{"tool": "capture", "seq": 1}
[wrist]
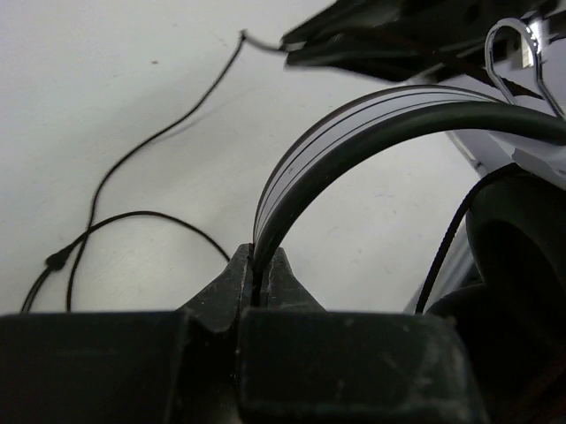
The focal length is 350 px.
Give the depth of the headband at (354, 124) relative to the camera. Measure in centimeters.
Around 11.0 cm

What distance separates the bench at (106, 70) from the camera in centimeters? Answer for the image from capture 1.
Around 42.4 cm

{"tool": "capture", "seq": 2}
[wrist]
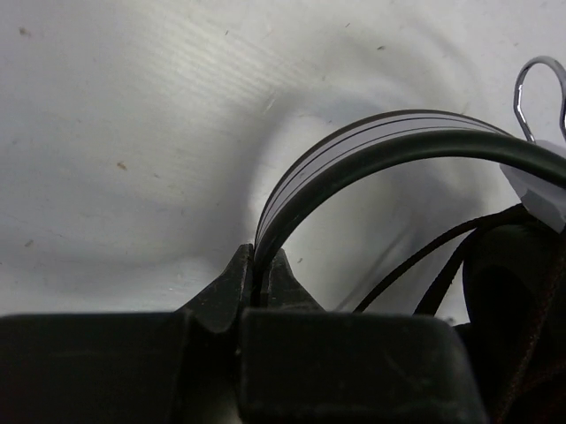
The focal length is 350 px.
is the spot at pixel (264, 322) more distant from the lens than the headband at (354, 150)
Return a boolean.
False

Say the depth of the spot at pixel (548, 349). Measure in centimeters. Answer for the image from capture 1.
Around 15.5 cm

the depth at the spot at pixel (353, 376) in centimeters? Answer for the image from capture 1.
Around 3.1 cm

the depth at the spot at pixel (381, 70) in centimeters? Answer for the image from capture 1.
Around 20.7 cm

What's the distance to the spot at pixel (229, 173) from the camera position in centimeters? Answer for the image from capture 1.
Around 45.0 cm

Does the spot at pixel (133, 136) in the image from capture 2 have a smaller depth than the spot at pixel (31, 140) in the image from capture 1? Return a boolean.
True

